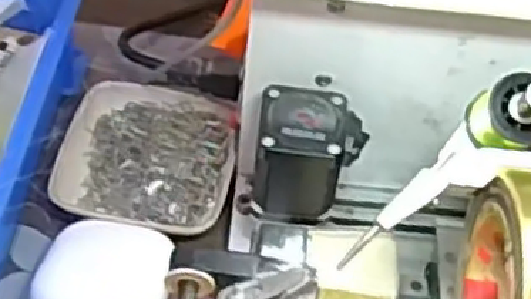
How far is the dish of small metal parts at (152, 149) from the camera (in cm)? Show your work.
Edge pixels: (60, 142), (232, 177)
Actual size: about 10.2 cm
Size in the image = sqrt((232 - 60)^2 + (177 - 142)^2) = 176 px
Focal length: about 920 px
Depth = focal length * actual size / size in the image = 920 * 10.2 / 176 = 53.3 cm
